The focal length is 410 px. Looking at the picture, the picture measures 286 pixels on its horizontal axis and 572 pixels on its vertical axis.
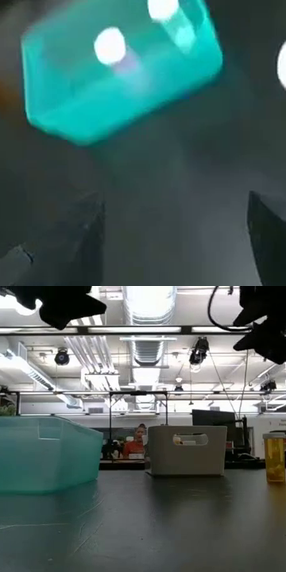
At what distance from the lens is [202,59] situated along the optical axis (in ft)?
1.153

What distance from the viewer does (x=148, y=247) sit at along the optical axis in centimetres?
33.3

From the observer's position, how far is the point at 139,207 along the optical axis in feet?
1.162

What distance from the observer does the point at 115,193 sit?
1.231ft

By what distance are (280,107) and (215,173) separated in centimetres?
7.4

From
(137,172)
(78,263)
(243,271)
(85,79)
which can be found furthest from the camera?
(85,79)

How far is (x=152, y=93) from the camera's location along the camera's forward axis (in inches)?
14.70

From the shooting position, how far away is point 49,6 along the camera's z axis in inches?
22.48

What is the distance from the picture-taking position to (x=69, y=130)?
0.391 m

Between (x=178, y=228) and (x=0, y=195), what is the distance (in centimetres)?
22.3

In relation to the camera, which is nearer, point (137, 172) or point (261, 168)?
point (261, 168)

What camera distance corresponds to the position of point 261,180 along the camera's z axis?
1.013ft

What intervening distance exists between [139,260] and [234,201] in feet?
0.295

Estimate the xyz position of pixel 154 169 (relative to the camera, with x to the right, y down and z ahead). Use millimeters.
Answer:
(10, 23, 365)

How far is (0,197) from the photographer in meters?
0.451

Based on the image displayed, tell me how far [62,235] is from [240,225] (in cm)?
24.3

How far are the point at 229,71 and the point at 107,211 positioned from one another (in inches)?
6.56

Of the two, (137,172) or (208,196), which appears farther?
(137,172)

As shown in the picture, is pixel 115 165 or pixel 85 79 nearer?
pixel 115 165

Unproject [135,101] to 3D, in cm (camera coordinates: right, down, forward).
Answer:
(-0.7, -3.8, 37.7)

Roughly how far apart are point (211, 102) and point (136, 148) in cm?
8.1

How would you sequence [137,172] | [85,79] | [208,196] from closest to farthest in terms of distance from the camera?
[208,196], [137,172], [85,79]

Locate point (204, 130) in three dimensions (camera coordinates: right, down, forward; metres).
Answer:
(0.053, -0.011, 0.356)
